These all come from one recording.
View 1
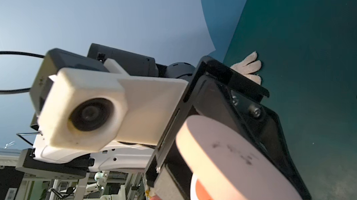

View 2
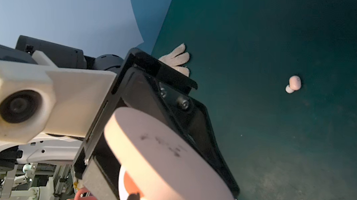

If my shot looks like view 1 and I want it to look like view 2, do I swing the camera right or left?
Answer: right
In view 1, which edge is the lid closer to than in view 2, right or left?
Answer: right
